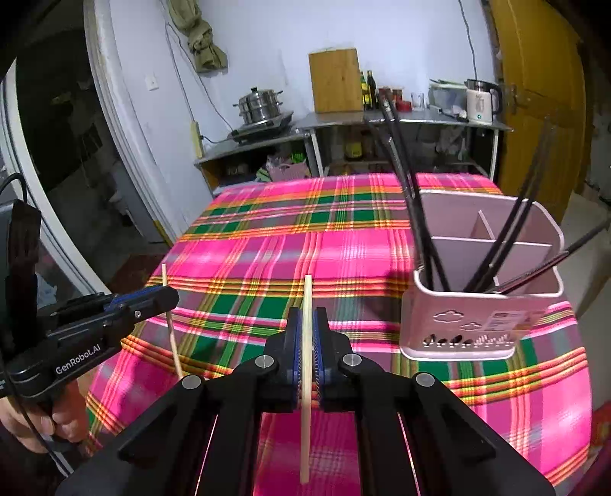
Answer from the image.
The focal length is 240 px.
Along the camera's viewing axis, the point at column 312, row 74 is 118.5 cm out.
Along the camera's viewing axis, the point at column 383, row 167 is 143.2 cm out.
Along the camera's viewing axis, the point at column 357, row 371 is 7.3 cm out.
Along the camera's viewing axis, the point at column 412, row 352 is 21.2 cm out.
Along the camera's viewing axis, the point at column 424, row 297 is 15.3 cm out.
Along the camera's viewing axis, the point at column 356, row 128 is 129.3 cm out.
